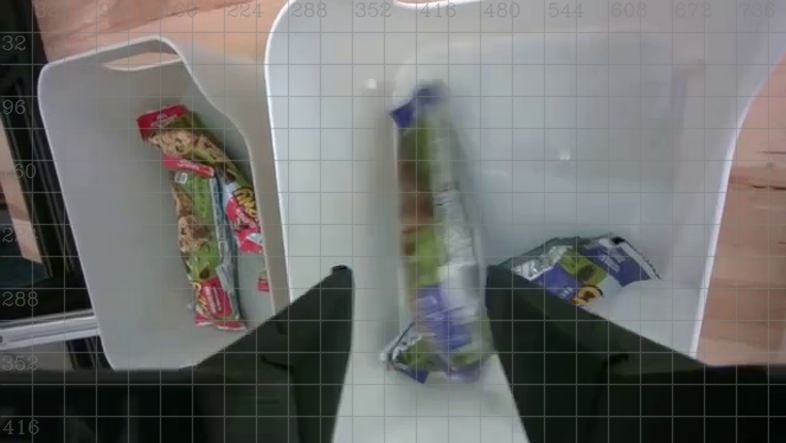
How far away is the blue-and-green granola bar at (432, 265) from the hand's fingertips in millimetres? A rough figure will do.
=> The blue-and-green granola bar at (432, 265) is 73 mm away.
